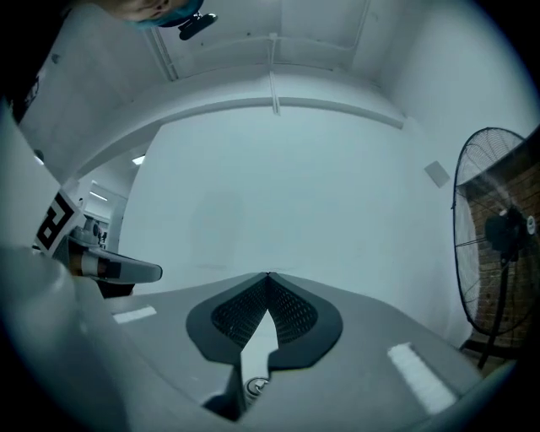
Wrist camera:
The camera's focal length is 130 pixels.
Seen from the camera, which is farther off, the spot at x=168, y=256 or the spot at x=326, y=116? The spot at x=326, y=116.
From the camera, how far is the spot at x=348, y=153? Approximately 0.658 meters.
Camera distance of the spot at x=384, y=217? The spot at x=384, y=217 sits about 0.532 meters away.
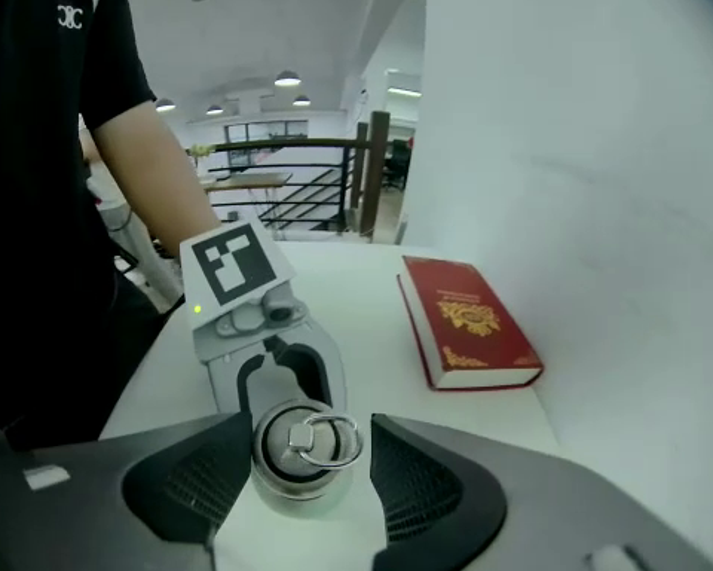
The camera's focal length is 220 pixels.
Seen from the camera, which is farther off, the steel lid at x=306, y=445 or the spot at x=300, y=284? The spot at x=300, y=284.
From the camera, how far is the spot at x=484, y=396? Approximately 0.269 meters.
Camera distance of the spot at x=233, y=195? The spot at x=233, y=195 sits about 2.320 meters away.
